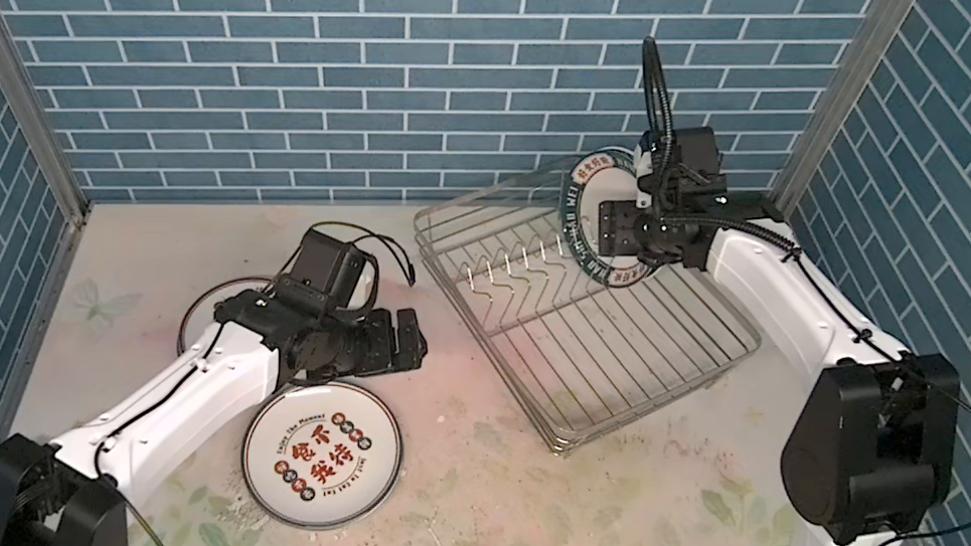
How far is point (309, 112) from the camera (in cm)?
113.1
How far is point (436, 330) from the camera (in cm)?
107.7
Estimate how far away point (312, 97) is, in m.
1.104
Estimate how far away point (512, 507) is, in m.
0.912
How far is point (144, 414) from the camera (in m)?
0.506
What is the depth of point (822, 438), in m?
0.523
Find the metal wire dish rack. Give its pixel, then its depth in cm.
(582, 352), 103.2 cm
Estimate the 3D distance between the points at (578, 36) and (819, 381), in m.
0.652
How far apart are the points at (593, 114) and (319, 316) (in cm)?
65.1
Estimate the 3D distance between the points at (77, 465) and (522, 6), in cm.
80.4
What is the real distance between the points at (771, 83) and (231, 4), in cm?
78.6
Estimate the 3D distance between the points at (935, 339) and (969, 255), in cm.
11.9
